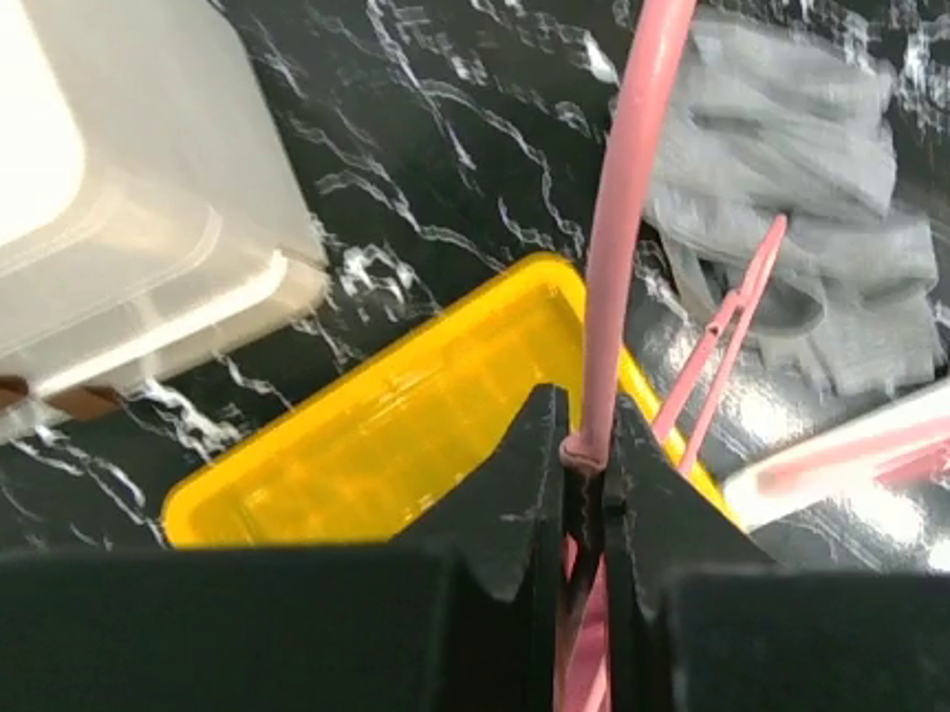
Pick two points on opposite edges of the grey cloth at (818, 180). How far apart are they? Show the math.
Physical size ≈ 17.7 cm
Edges: (768, 366), (850, 64)
Size in the image = √((850 − 768)² + (366 − 64)²) = 313 px
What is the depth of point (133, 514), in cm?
49.4
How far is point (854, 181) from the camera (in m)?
0.439
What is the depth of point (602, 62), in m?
0.529
